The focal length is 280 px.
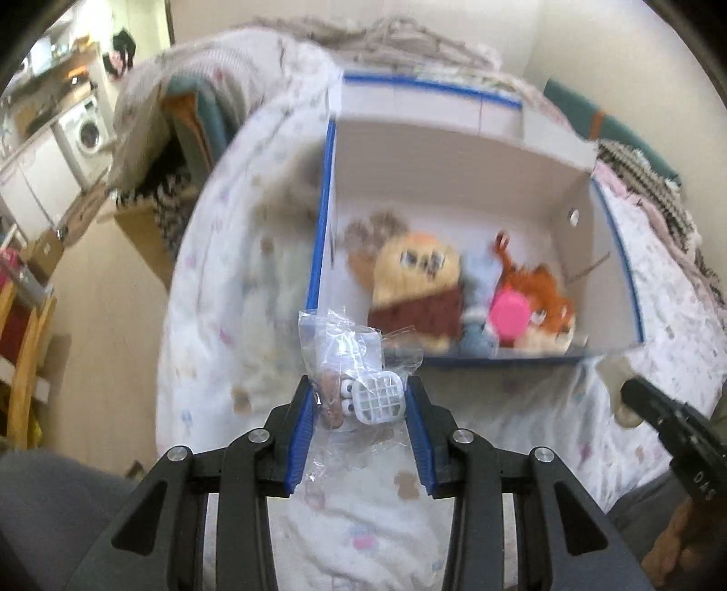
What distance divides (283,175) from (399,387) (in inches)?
12.56

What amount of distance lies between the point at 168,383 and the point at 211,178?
0.337m

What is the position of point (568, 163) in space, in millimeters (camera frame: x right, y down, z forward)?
(261, -183, 241)

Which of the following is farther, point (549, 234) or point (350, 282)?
point (549, 234)

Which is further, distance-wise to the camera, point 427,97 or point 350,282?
point 427,97

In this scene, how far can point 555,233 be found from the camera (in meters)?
0.340

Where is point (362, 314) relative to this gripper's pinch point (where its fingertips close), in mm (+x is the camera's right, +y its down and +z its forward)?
(3, -29, 165)

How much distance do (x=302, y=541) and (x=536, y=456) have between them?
21.3 centimetres

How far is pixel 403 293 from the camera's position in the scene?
246 millimetres

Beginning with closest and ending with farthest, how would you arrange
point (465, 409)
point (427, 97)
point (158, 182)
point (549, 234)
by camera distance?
1. point (465, 409)
2. point (549, 234)
3. point (427, 97)
4. point (158, 182)

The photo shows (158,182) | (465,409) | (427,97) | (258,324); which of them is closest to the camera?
(465,409)

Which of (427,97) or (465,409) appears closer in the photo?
(465,409)

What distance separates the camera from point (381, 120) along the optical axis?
0.234 m

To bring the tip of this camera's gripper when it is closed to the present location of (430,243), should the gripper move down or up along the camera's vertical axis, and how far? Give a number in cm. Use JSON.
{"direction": "up", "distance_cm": 9.8}

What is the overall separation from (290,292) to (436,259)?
0.164m

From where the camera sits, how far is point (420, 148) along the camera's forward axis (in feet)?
0.875

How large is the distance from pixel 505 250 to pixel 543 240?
0.280 ft

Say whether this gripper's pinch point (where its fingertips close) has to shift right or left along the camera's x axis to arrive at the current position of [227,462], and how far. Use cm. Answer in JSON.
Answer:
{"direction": "left", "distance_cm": 3.7}

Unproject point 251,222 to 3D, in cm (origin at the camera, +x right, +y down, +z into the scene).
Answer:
(-15.3, -12.2, 36.0)

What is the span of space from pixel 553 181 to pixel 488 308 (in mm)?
212

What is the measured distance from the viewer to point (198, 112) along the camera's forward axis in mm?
333

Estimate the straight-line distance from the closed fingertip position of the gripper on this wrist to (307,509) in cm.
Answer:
15.6

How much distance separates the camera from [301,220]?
0.371m

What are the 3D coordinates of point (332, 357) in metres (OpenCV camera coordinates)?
(-0.011, 0.019, 0.112)

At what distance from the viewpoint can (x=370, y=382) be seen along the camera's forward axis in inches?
4.27

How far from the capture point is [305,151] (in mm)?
337

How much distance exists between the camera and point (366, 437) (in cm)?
10.9
